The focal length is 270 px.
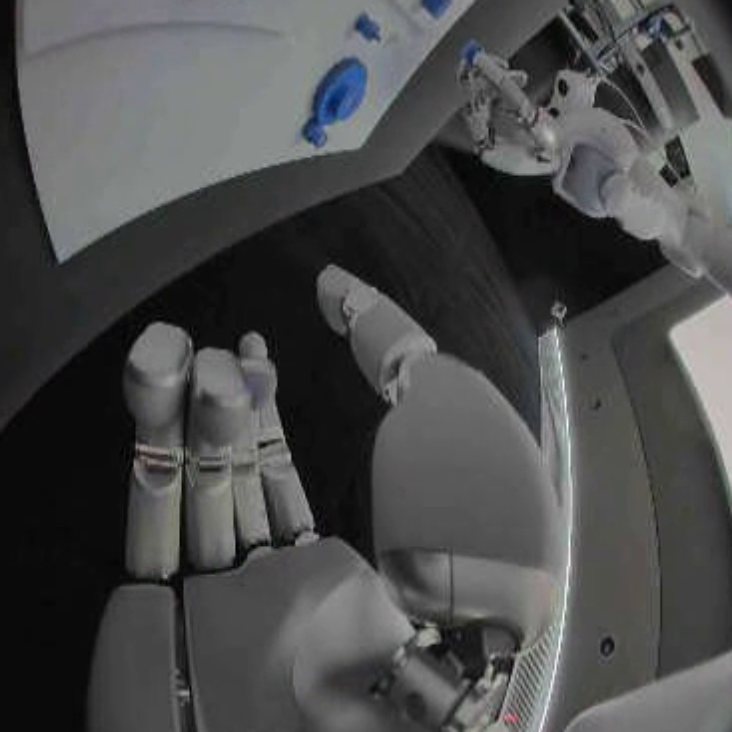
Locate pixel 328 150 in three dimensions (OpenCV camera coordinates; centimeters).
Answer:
(-4.1, -22.2, 30.4)

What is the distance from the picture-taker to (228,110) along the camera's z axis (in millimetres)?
136

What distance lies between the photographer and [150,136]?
0.329ft

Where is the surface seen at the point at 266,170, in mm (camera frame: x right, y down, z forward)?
(-103, -175, 254)

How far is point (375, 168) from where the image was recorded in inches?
21.48

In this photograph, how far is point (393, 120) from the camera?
39.9cm

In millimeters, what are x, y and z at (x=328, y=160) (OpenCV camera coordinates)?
(-47, -240, 350)

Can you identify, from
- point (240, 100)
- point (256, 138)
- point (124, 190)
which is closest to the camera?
point (124, 190)

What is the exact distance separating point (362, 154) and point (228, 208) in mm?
280

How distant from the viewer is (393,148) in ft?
1.720

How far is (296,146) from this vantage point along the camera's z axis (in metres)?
0.239

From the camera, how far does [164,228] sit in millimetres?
182

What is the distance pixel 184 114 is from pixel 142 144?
0.095 ft

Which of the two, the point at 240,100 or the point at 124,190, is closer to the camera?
the point at 124,190

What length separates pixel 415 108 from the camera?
1.374 ft

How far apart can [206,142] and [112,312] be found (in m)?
0.160

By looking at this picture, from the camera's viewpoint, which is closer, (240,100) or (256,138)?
(240,100)

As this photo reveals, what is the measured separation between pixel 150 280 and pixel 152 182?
4.66 inches

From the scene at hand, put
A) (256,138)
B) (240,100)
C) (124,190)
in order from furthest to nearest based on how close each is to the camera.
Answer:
(256,138) > (240,100) > (124,190)

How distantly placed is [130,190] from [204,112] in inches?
2.42

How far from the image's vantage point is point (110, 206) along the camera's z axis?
0.347 feet

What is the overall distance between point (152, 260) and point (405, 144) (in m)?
0.575
